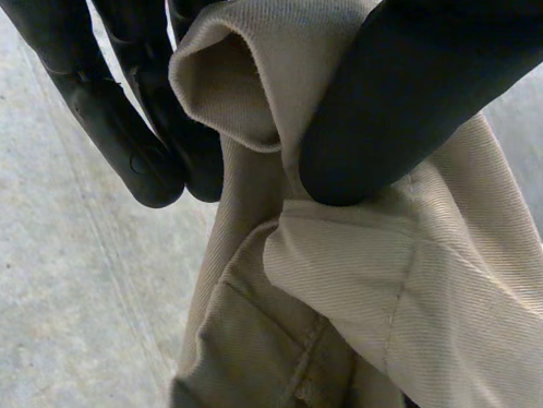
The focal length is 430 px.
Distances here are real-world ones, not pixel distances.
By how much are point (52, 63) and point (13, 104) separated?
592 millimetres

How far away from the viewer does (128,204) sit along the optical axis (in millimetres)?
676

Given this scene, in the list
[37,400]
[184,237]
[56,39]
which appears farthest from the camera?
[184,237]

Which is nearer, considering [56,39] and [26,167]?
[56,39]

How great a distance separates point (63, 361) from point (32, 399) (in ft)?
0.193

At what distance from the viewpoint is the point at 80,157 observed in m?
0.648

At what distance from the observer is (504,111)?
1.179m

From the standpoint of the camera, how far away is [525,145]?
1216 mm

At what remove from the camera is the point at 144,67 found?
12.7 cm

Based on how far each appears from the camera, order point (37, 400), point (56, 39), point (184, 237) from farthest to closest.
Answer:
point (184, 237), point (37, 400), point (56, 39)

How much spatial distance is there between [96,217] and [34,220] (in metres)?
0.086

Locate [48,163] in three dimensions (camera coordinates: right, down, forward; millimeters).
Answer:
(-330, -61, 621)

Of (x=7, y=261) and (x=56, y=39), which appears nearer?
(x=56, y=39)

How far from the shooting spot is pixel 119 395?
0.623 meters

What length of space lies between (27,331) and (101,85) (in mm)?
572

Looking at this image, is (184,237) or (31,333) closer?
(31,333)

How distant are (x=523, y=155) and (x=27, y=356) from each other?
1.263 metres

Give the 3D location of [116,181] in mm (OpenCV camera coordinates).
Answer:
(-247, -35, 672)

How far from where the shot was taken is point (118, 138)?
122mm

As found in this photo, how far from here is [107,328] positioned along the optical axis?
0.629m

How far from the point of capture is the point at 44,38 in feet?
0.358

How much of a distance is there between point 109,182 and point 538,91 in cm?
126.2

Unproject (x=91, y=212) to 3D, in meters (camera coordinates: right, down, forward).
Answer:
(-0.276, 0.012, 0.644)
